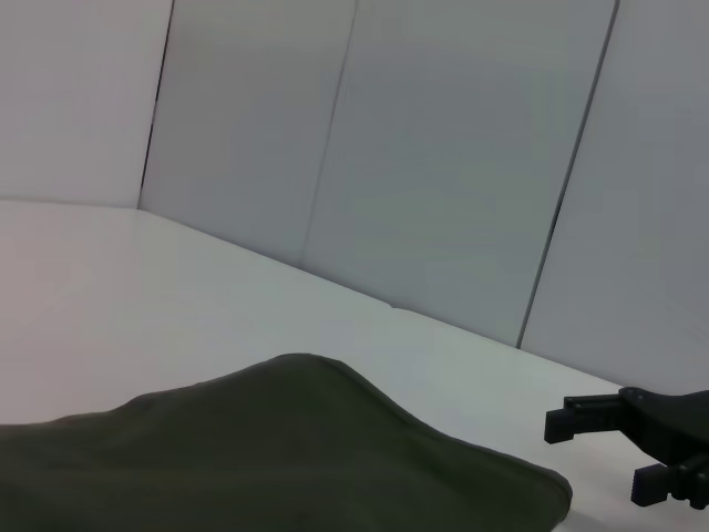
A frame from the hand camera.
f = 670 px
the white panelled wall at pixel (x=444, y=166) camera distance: 0.92 metres
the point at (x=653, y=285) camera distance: 0.79 metres
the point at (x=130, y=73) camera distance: 1.15 metres
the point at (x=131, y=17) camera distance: 1.13 metres
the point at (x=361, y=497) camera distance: 0.38 metres
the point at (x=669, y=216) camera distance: 0.77 metres
